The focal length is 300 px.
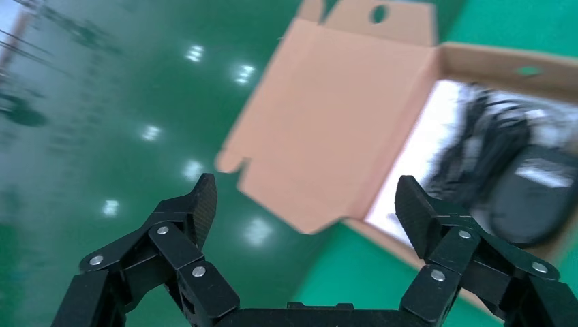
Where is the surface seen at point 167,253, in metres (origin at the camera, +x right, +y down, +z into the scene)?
(-0.039, 0.028, 0.094)

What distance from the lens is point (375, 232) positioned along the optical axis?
0.353 metres

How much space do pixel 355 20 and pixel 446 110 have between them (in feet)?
0.605

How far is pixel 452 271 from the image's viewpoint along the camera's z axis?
86 millimetres

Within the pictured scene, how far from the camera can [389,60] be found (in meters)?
0.380

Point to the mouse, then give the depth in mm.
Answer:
(532, 197), 284 mm

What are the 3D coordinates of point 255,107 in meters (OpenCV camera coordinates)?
(-0.056, -0.097, 0.479)

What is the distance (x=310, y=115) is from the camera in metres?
0.420

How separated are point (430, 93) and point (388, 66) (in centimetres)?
6.2

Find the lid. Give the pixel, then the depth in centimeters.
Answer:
[341, 116], 39.4 centimeters

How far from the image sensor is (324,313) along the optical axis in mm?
71

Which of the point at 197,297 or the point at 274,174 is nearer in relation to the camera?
the point at 197,297

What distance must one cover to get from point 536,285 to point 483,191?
259mm

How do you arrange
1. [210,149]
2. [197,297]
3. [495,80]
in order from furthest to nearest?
[210,149], [495,80], [197,297]

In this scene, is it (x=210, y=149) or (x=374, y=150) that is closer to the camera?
(x=374, y=150)

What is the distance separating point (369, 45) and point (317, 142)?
150mm

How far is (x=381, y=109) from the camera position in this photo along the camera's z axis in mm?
370

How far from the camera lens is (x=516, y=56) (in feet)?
0.954

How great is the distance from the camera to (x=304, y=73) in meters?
0.443
